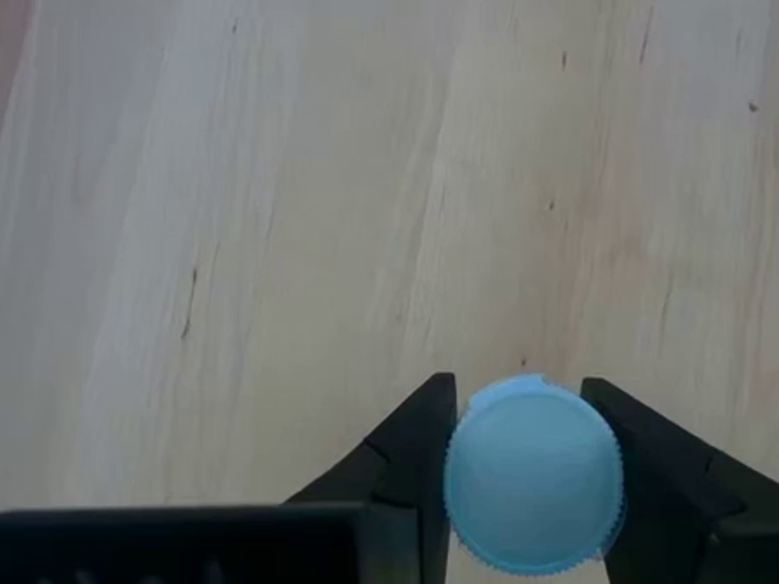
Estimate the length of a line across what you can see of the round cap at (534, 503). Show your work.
Real span: about 2.8 cm
Opposite edges: (534, 375), (534, 574)
Apparent span = 574 - 375 = 199 px
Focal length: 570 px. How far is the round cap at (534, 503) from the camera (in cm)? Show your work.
Depth = focal length * real span / apparent span = 570 * 2.8 / 199 = 8.0 cm
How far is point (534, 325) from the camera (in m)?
0.165
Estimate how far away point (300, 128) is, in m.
0.176
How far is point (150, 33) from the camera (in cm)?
18.2
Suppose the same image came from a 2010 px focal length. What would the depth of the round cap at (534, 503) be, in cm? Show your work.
Depth = focal length * real span / apparent span = 2010 * 2.8 / 199 = 28.3 cm
